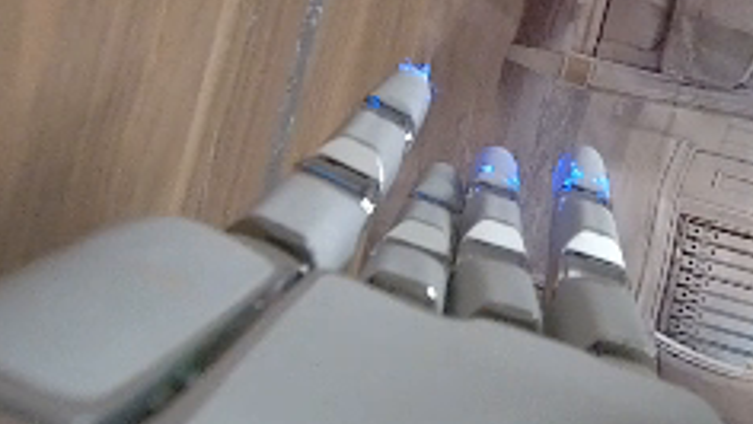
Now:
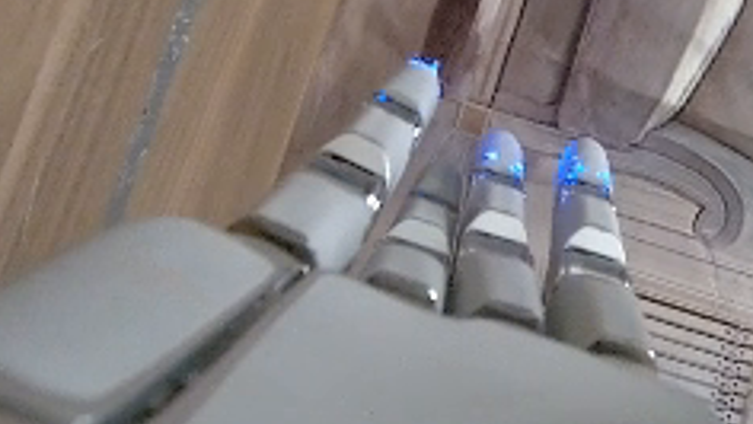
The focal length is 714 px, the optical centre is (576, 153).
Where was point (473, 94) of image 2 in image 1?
[576, 43]
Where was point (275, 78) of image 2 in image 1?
[390, 41]
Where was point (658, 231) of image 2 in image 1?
out of view
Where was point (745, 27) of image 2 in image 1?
out of view
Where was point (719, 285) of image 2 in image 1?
out of view
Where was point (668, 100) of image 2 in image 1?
out of view
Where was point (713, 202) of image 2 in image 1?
out of view
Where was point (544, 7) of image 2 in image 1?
out of view
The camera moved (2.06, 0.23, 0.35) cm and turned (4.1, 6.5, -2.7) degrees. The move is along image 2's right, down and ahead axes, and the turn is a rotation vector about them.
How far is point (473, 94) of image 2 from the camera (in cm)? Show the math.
In image 1: (576, 43)
Lens distortion: small, but non-square pixels can throw off triangulation
Depth by eye ≈ 56.4 cm
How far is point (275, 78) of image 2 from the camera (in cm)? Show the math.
In image 1: (390, 41)
Lens distortion: small, but non-square pixels can throw off triangulation
Depth by eye ≈ 48.8 cm
